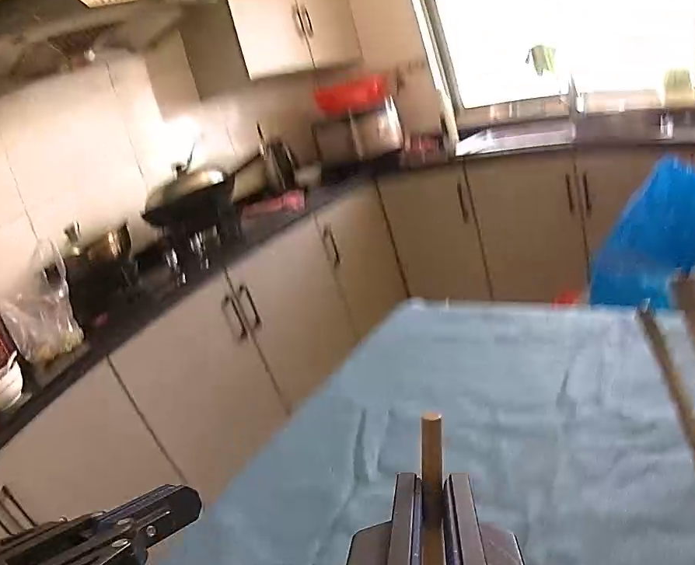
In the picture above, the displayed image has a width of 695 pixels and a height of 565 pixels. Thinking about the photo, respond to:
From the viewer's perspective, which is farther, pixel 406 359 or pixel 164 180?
pixel 164 180

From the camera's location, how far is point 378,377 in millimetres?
561

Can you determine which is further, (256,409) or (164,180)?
(164,180)

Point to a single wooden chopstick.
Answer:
(431, 448)

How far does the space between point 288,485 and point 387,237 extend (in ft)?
4.73

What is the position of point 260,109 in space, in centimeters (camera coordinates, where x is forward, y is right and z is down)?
(203.2, -40.4, -78.3)

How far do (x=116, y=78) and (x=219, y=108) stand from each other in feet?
1.62

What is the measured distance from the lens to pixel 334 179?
1795mm

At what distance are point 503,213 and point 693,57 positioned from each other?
1089 mm

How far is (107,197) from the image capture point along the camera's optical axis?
1.47m

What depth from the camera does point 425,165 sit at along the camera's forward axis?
5.281ft

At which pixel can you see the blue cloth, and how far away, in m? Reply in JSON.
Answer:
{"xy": [510, 385], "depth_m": 0.467}

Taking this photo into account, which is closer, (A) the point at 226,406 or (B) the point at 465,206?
(A) the point at 226,406

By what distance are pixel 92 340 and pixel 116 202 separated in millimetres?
705

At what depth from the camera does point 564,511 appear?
301 mm

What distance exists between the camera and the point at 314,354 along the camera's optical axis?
58.27 inches

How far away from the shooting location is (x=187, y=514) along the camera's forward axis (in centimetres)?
20.3

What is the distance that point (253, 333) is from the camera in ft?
4.22

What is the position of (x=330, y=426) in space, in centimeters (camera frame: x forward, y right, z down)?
(49.9, -2.1, 15.4)
